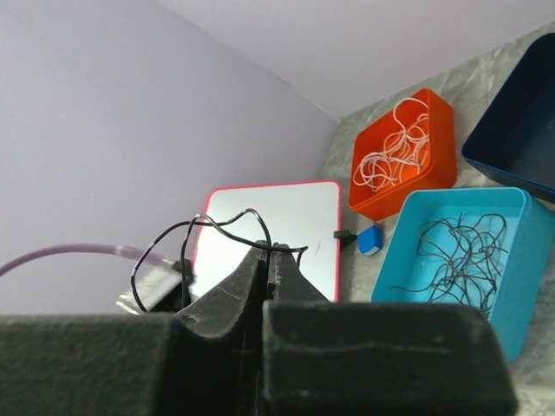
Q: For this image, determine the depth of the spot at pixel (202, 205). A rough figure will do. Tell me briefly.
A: Maybe 33 inches.
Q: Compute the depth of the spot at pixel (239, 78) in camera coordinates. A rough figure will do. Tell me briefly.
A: About 36 inches.
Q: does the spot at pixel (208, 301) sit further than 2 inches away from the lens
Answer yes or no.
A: Yes.
